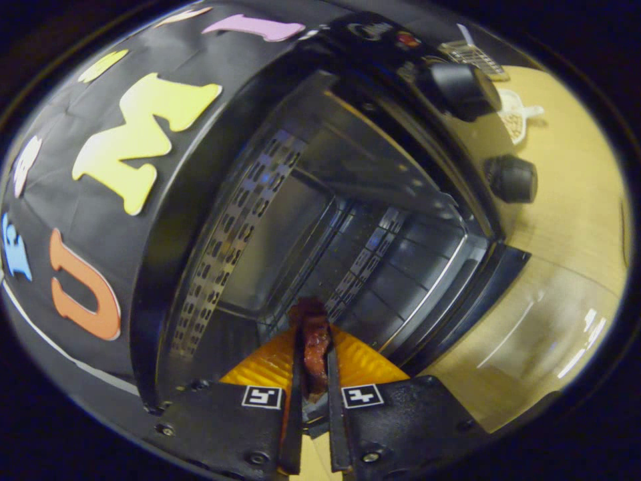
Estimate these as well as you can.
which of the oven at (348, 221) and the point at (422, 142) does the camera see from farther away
the oven at (348, 221)
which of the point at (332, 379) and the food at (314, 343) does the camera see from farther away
the food at (314, 343)
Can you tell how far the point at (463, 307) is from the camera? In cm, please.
11.4 cm
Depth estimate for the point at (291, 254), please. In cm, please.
30.3 cm
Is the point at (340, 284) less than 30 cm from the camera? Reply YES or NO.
YES
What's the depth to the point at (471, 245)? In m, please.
0.121 m
